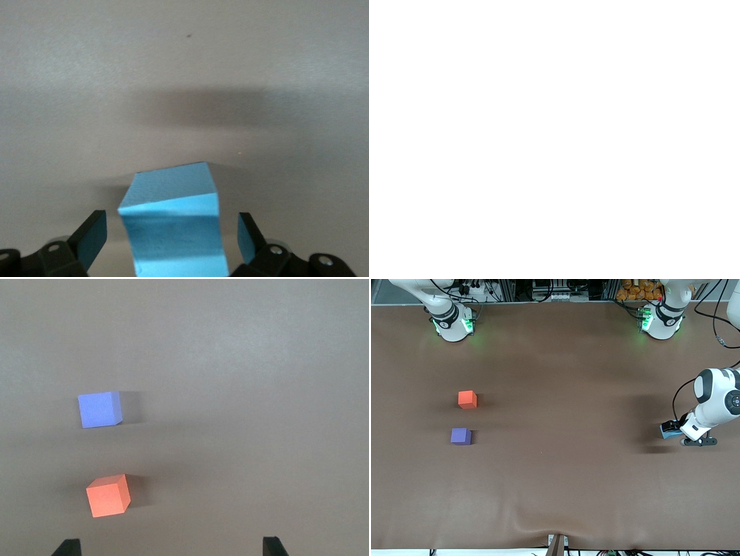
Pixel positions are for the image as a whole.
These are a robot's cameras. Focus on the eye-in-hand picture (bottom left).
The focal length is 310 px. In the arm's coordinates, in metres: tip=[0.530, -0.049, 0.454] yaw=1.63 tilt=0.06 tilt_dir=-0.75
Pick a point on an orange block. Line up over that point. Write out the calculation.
Orange block: pixel (108, 494)
Going straight down, the gripper lands at: (195, 424)
Gap right in the image ≈ -0.164 m
Gap up in the image ≈ -0.125 m
Image right, in the arm's axes = (cos(yaw), sin(yaw)) = (cos(1.63), sin(1.63)) = (-0.059, 0.998)
Image up, in the arm's axes = (-sin(yaw), cos(yaw)) = (-0.998, -0.059)
Move = gap right * image right + gap up * image up = -0.164 * (-0.059, 0.998) + (-0.125) * (-0.998, -0.059) = (0.134, -0.156) m
Target = tip + move = (0.530, -0.049) + (0.134, -0.156) = (0.664, -0.205) m
Distance to move = sqrt(0.134^2 + (-0.156)^2) = 0.206 m
Lined up already (within 0.02 m)? 0.206 >= 0.02, so no
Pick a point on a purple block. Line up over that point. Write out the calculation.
Purple block: pixel (99, 409)
Going straight down, the gripper lands at: (195, 424)
Gap right in the image ≈ -0.170 m
Gap up in the image ≈ 0.038 m
Image right, in the arm's axes = (cos(yaw), sin(yaw)) = (cos(1.63), sin(1.63)) = (-0.059, 0.998)
Image up, in the arm's axes = (-sin(yaw), cos(yaw)) = (-0.998, -0.059)
Move = gap right * image right + gap up * image up = -0.170 * (-0.059, 0.998) + 0.038 * (-0.998, -0.059) = (-0.028, -0.172) m
Target = tip + move = (0.530, -0.049) + (-0.028, -0.172) = (0.502, -0.221) m
Distance to move = sqrt((-0.028)^2 + (-0.172)^2) = 0.174 m
Lined up already (within 0.02 m)? 0.174 >= 0.02, so no
